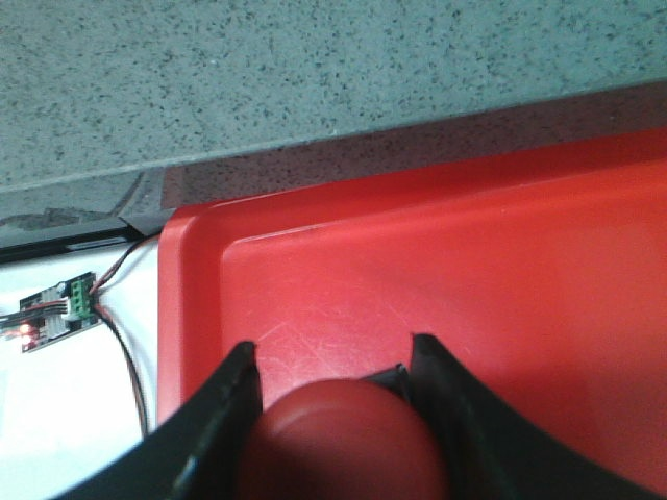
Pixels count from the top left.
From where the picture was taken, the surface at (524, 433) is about 7 centimeters away.
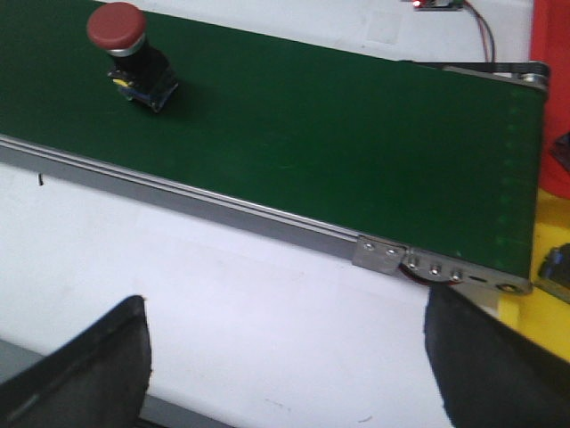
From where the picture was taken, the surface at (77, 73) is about 36 centimeters away.
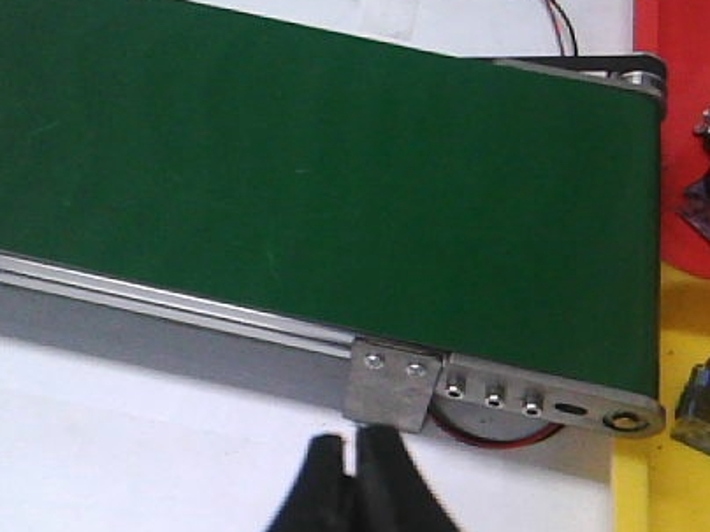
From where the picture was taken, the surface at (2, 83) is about 36 centimeters away.
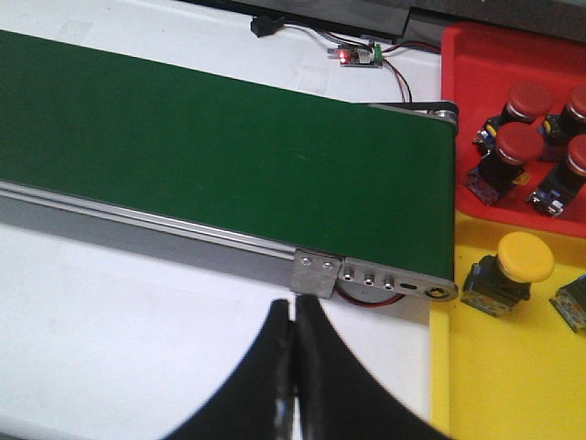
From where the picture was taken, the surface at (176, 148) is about 35 centimeters away.
